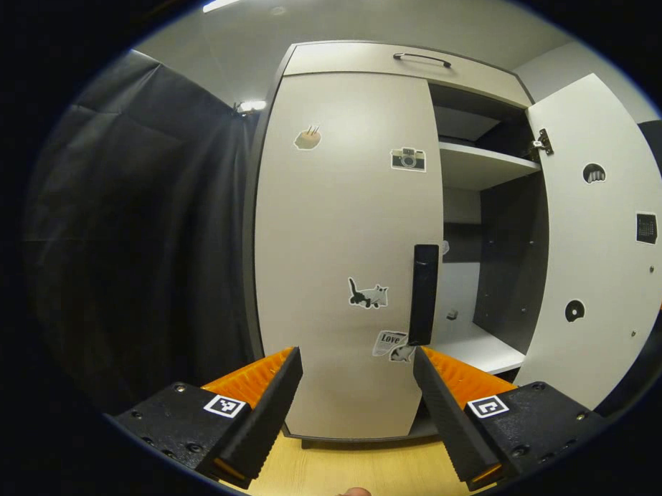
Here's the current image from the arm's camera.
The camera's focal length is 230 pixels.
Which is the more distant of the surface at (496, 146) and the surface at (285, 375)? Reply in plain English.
The surface at (496, 146), I'd say.

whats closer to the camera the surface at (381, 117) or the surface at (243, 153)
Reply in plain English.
The surface at (381, 117) is closer to the camera.

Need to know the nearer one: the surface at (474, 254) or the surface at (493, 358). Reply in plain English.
The surface at (493, 358), I think.

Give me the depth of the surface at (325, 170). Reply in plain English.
11.3 inches or so.

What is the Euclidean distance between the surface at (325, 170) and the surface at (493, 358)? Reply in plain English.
Just about 19.9 inches.

